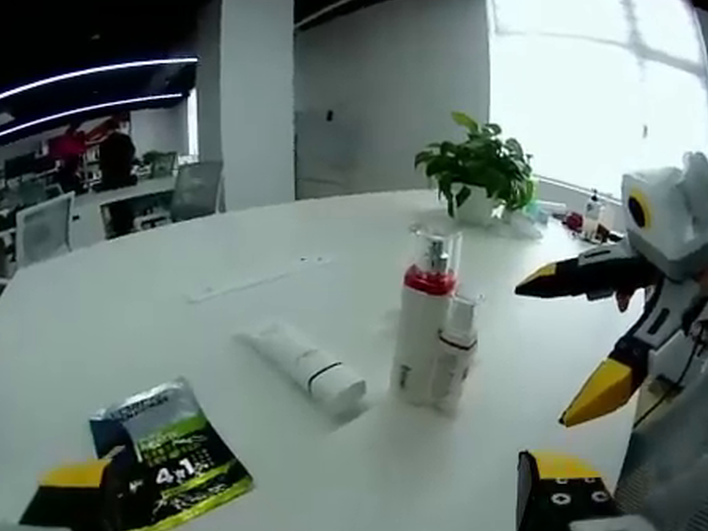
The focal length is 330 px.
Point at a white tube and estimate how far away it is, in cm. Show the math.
Location: (316, 371)
Edges: (291, 379), (317, 349)
Span in pixels = √((317 - 291)² + (379 - 349)²) = 40 px
True span ≈ 4.0 cm
Depth = focal length × true span / span in pixels = 330 × 4.0 / 40 = 33.0 cm
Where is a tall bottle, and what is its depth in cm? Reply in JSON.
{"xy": [431, 276], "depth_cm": 25.1}
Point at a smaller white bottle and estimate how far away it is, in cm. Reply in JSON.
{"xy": [459, 337], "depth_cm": 24.8}
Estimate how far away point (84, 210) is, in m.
1.706
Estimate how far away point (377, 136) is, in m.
2.765
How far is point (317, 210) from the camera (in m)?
1.055
